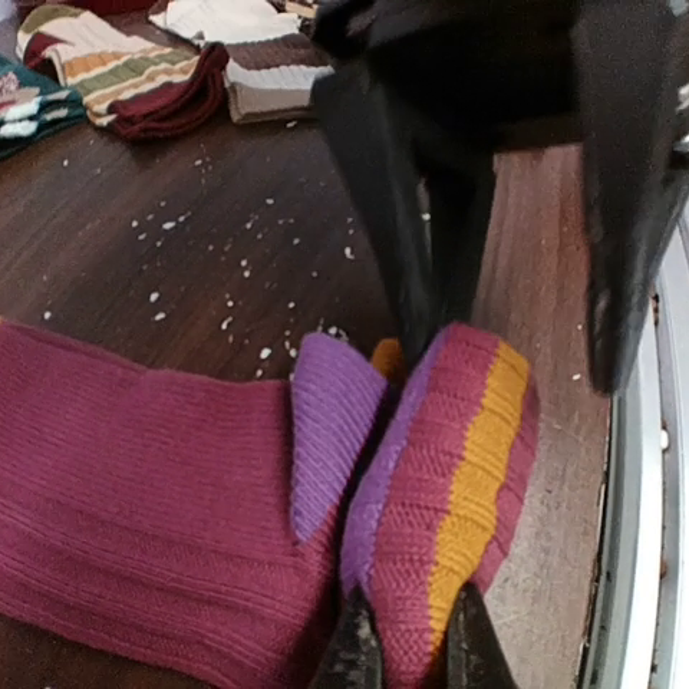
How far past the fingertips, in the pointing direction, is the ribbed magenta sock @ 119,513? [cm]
0.9 cm

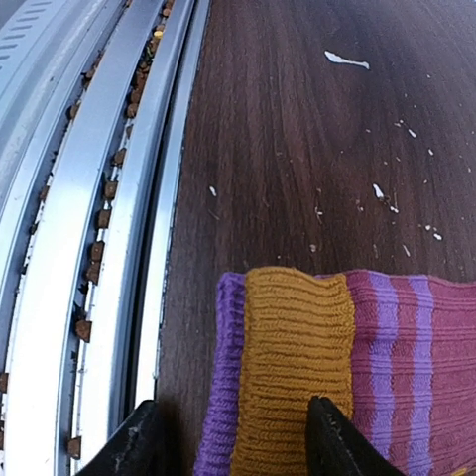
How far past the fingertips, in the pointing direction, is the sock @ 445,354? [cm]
1.8 cm

